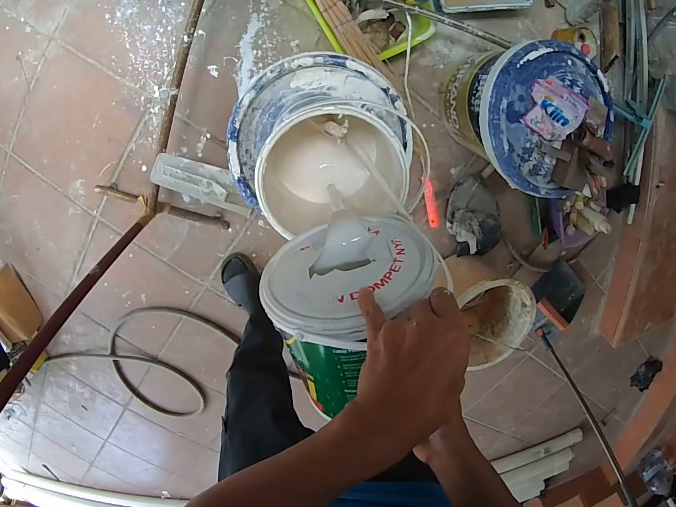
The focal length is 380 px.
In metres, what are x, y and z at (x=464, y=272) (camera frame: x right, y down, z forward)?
(0.345, 0.053, 0.999)

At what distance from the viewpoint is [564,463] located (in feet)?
5.623

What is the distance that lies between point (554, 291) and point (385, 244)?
3.621ft

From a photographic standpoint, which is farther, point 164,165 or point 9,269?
point 9,269

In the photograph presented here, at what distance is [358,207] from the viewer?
1.988 ft

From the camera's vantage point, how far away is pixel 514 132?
2.019 ft

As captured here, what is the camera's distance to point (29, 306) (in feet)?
3.381

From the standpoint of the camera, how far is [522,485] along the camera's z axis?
1973mm

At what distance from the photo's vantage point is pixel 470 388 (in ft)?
4.721

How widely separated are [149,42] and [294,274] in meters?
0.804

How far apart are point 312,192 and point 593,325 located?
1.457 meters

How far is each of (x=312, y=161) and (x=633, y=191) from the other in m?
1.109

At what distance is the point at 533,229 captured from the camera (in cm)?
107.9

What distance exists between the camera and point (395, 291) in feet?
1.100

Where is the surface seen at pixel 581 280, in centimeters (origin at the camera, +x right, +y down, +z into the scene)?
(91.5, 11.5, 121.6)

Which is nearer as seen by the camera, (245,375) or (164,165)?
(245,375)

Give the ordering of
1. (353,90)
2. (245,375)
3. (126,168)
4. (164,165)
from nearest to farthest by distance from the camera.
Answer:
(353,90) < (245,375) < (164,165) < (126,168)

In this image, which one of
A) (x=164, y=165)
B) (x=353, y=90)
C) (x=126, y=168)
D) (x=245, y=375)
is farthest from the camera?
(x=126, y=168)

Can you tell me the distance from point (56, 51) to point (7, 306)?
86.8cm

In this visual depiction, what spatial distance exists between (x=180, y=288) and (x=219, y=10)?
806 millimetres

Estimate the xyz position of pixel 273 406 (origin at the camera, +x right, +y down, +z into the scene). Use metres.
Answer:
(-0.106, 0.265, 0.612)

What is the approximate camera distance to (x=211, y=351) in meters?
1.219

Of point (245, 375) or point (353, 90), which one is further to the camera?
point (245, 375)
